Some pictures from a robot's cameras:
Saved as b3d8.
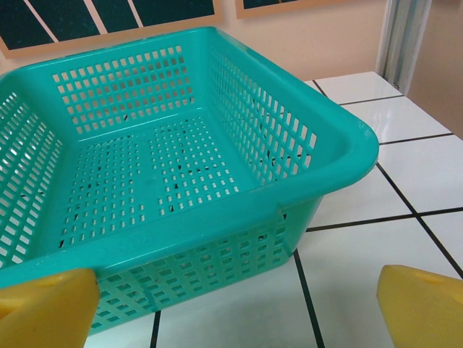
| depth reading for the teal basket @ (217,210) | 4.4 in. |
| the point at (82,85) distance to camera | 14.3 in. |
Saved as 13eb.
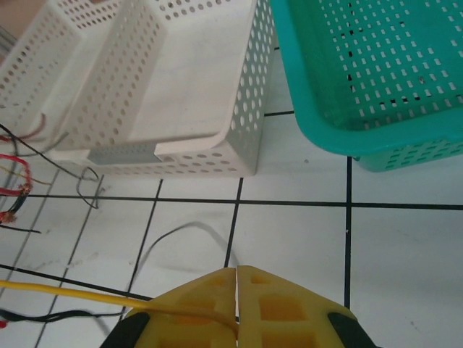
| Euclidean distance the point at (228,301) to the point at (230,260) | 7.4 in. |
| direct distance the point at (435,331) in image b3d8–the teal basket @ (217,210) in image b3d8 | 2.9 in. |
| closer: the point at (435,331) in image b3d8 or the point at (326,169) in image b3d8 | The point at (435,331) in image b3d8. |
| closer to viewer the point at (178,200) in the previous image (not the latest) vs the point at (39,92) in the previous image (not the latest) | The point at (178,200) in the previous image (not the latest). |
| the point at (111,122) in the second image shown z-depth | 14.2 in. |
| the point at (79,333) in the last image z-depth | 11.1 in. |
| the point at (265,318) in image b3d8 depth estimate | 7.0 in. |
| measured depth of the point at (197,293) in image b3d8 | 7.4 in. |
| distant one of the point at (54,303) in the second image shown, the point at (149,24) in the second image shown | The point at (149,24) in the second image shown. |
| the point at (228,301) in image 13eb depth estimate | 2.7 in. |
